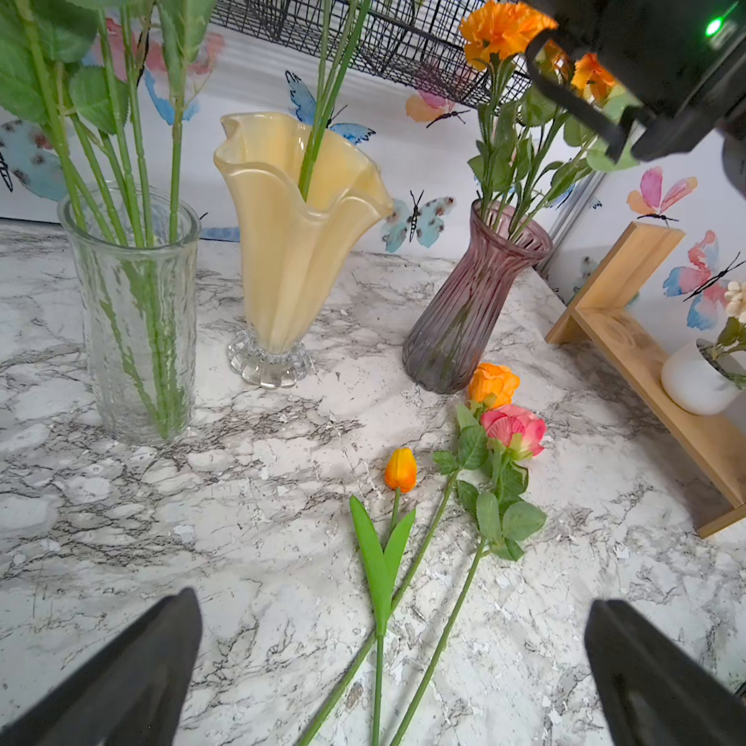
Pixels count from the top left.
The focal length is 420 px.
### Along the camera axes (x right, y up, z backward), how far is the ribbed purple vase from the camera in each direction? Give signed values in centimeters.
(6.6, 4.2, -50.8)

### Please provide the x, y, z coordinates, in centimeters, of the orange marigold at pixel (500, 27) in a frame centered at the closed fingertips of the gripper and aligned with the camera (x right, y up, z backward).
(9.5, 34.1, -27.1)

